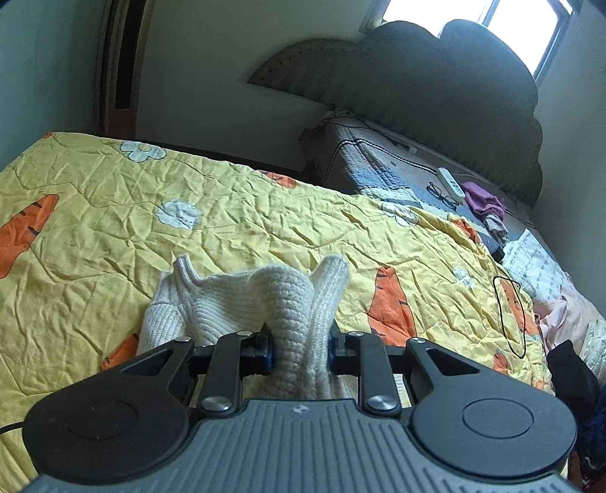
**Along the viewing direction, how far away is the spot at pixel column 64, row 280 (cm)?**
25.7 centimeters

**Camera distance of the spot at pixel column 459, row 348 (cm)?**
39.5 centimeters

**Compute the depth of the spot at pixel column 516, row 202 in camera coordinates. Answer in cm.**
151.6 centimeters

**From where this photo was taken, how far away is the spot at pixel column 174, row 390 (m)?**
0.068 meters

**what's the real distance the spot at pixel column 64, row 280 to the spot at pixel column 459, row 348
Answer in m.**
0.580 meters

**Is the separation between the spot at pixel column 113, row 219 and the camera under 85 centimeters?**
yes

